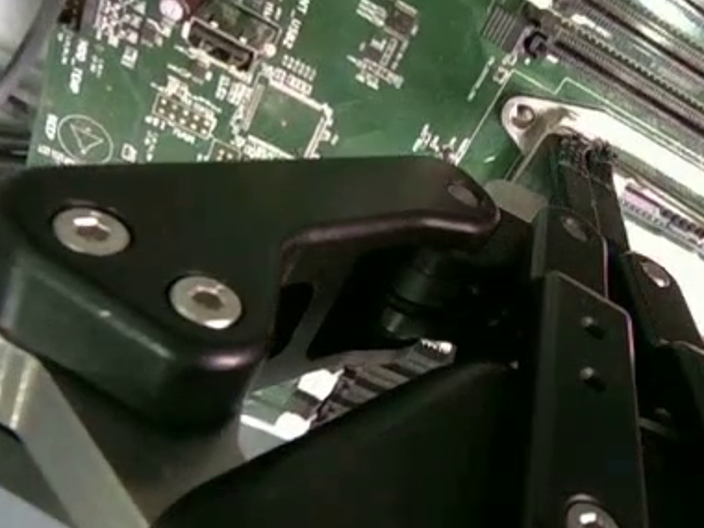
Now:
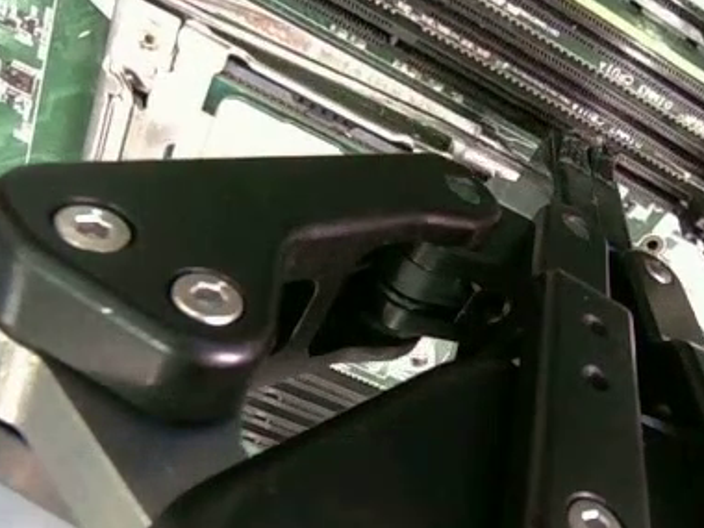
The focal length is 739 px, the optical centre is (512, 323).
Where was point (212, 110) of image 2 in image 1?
hidden
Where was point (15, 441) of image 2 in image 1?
on the gripper
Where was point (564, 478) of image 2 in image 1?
on the gripper
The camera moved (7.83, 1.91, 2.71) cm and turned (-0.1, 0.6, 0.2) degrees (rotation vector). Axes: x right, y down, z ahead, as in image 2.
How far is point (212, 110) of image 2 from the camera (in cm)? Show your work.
Match in image 1: hidden, so can't triangulate
Estimated depth: about 14.8 cm
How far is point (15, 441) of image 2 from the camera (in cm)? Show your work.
Match in image 1: it moves with the camera, so can't triangulate
Estimated depth: about 8.2 cm
